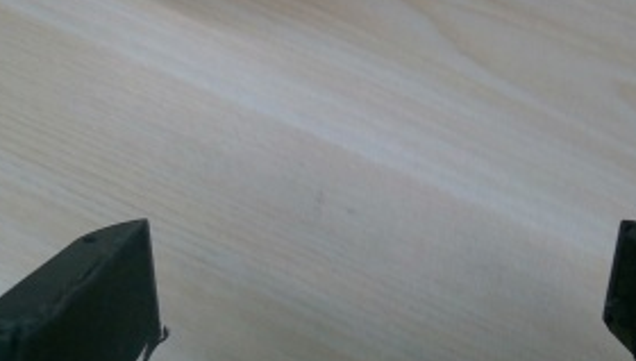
Estimate depth: pixel column 448, row 248. (in millimeters) No need to be exact. about 140 mm
Is distance camera to pixel column 153, row 94 smaller than 70 mm? nope
Depth reading at pixel column 69, row 141 (millimeters)? No need to be exact. about 152 mm
Camera-to-pixel column 519, row 173 range (millimeters)? No need to be exact. about 151 mm
